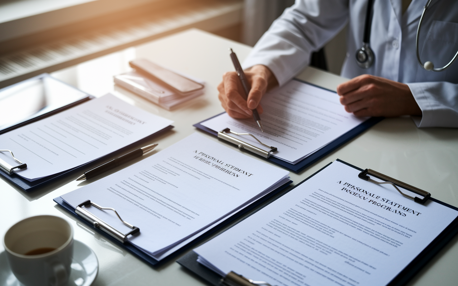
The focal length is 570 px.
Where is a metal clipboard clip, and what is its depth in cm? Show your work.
Location: (394, 184)
Edges: (362, 171), (428, 198)
Apparent size = sqrt((428 - 362)**2 + (198 - 171)**2) = 71 px
Physical size ~ 10.1 cm
Depth = focal length * physical size / apparent size = 570 * 10.1 / 71 = 81.1 cm
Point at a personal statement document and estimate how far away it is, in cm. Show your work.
Location: (180, 192)
Edges: (73, 207), (288, 172)
Apparent size = sqrt((288 - 73)**2 + (207 - 172)**2) = 218 px
Physical size ~ 30.2 cm
Depth = focal length * physical size / apparent size = 570 * 30.2 / 218 = 79.0 cm
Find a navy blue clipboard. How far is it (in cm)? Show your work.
Location: (185, 247)
Edges: (64, 209), (291, 181)
Apparent size = sqrt((291 - 64)**2 + (209 - 181)**2) = 229 px
Physical size ~ 29.5 cm
Depth = focal length * physical size / apparent size = 570 * 29.5 / 229 = 73.4 cm
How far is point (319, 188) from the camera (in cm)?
79.6
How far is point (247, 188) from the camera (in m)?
0.791
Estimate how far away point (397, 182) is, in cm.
80.0
